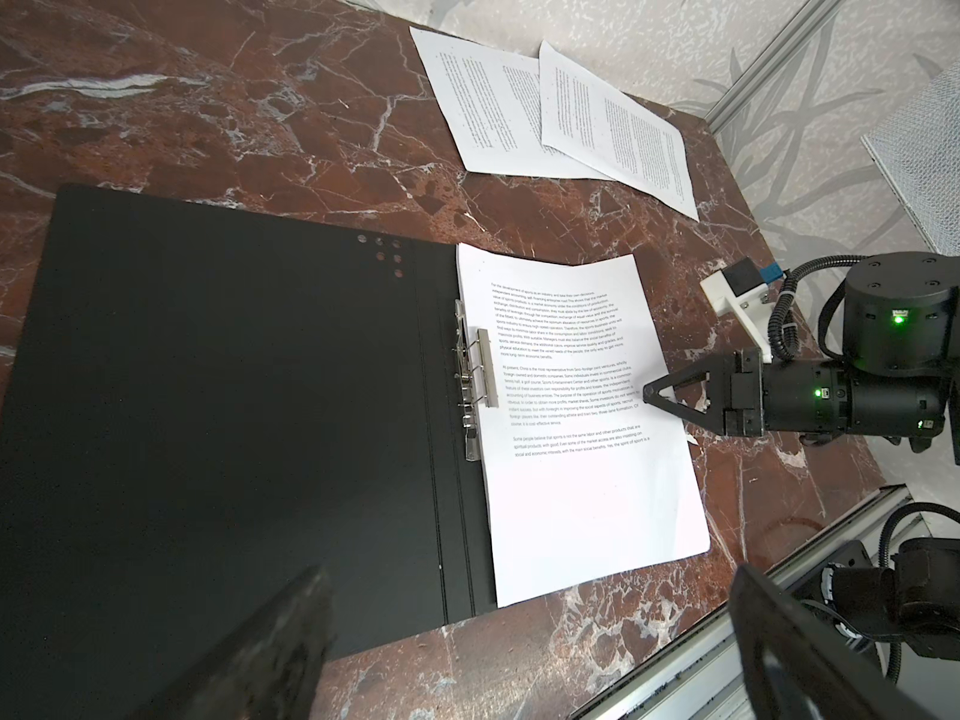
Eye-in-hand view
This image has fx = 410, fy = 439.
Input: gripper to the metal spine clip: go left or go right?
Output: left
Input: How far is the metal spine clip in front of your fingers, counting only the direction they point, in mm?
Output: 249
